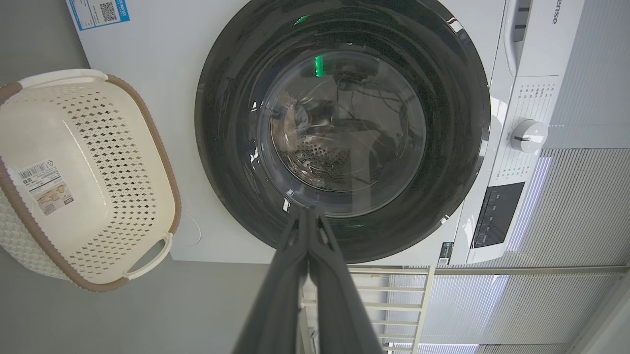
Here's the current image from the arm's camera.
I'm trying to figure out if the spot at pixel (162, 327) or the spot at pixel (81, 264) is closer to the camera. Which? the spot at pixel (81, 264)
how far is it the spot at pixel (415, 141) to the spot at pixel (81, 264) about 558 millimetres
How far does the spot at pixel (134, 34) lie from the point of view of this shot? about 369 millimetres
